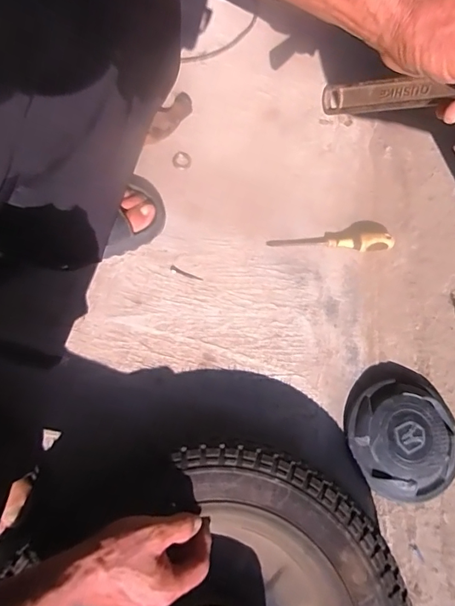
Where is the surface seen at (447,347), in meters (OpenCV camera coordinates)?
(0.354, 0.070, 0.634)

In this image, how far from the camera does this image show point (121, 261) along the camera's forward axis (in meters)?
0.65

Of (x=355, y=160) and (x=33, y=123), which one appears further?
(x=355, y=160)

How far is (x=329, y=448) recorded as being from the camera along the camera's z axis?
22.57 inches

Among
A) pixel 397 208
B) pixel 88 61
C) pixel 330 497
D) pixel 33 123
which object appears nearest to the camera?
pixel 88 61

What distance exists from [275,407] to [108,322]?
0.849 ft

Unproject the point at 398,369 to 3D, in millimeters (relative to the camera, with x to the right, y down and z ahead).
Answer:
(270, 102, 633)

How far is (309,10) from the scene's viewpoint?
31.1 cm

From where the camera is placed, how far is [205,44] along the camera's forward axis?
32.01 inches

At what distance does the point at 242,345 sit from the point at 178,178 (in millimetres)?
299

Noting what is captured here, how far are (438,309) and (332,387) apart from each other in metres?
0.23

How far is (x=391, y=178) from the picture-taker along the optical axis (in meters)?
0.75

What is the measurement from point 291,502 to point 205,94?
679 millimetres

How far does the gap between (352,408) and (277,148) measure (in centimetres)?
46.5

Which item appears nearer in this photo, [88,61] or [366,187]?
[88,61]

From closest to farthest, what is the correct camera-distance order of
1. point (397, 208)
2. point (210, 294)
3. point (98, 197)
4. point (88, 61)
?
1. point (88, 61)
2. point (98, 197)
3. point (210, 294)
4. point (397, 208)

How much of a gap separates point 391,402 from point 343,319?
144 millimetres

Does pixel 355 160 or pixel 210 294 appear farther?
pixel 355 160

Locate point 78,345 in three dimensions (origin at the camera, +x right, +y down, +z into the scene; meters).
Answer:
(-0.193, 0.054, 0.616)

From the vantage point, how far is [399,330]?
65.4 centimetres

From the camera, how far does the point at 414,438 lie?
1.834ft

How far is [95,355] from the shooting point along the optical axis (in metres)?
0.61

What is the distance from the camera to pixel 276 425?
1.928 ft
